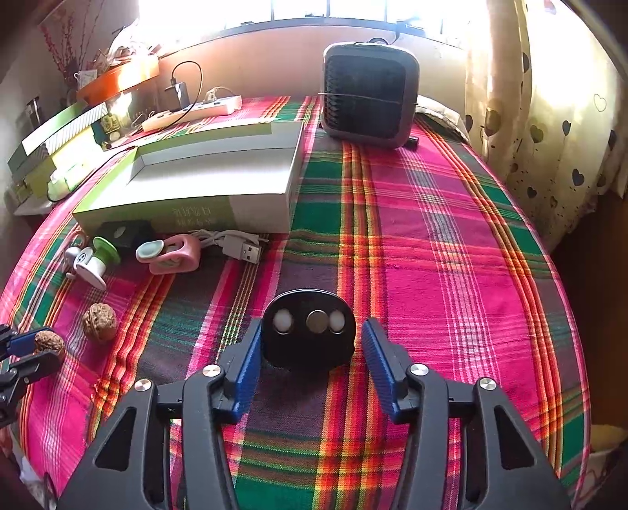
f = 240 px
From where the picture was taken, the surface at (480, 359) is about 11 centimetres away.
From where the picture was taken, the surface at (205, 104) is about 41 centimetres away.
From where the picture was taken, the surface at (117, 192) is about 22 centimetres away.
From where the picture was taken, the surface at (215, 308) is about 14 centimetres away.
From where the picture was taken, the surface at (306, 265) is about 16 centimetres away.
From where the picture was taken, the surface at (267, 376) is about 11 centimetres away.
